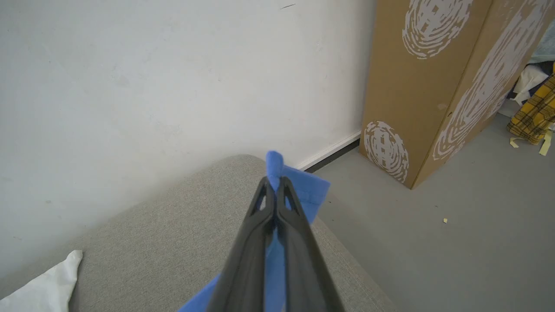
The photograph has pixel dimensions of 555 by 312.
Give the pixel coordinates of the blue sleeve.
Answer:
[304,190]

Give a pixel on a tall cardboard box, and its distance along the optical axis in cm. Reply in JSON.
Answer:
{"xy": [433, 86], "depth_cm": 48.6}

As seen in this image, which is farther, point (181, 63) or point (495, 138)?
point (495, 138)

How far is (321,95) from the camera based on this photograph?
0.661 m

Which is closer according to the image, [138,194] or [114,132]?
[114,132]

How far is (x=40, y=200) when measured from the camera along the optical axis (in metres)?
0.432

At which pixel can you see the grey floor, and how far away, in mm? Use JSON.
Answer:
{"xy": [455, 238], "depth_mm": 581}

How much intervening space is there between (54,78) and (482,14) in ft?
2.413

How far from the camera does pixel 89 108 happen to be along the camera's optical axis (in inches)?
15.42

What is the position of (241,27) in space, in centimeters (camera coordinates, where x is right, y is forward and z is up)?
(-7.3, 44.4, 26.4)

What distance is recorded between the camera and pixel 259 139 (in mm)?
640

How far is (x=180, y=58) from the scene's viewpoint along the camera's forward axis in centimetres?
42.2

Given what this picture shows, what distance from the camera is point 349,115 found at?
2.571 feet

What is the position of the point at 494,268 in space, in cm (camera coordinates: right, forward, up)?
(55.8, 51.2, -29.3)

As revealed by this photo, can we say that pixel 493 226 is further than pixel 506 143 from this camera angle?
No

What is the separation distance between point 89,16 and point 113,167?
0.298 metres

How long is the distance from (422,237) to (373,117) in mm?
392

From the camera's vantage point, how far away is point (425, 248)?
0.583 metres

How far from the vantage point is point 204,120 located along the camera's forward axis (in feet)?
1.708

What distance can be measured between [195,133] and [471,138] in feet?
3.168
